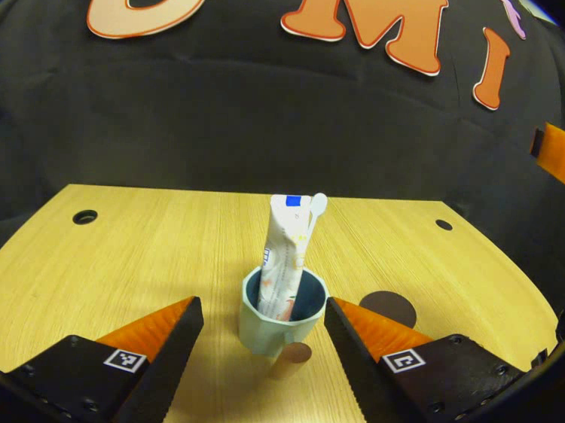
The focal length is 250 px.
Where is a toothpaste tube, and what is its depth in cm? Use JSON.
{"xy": [285, 244], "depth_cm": 19.5}
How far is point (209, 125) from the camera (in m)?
0.486
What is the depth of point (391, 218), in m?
0.574
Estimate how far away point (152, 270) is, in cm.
34.4
